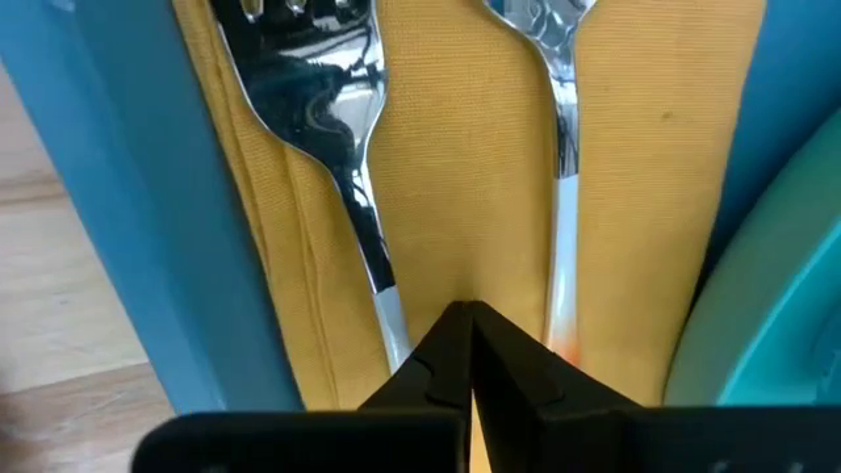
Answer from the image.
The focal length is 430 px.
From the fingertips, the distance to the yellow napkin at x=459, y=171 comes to 3.8 cm.
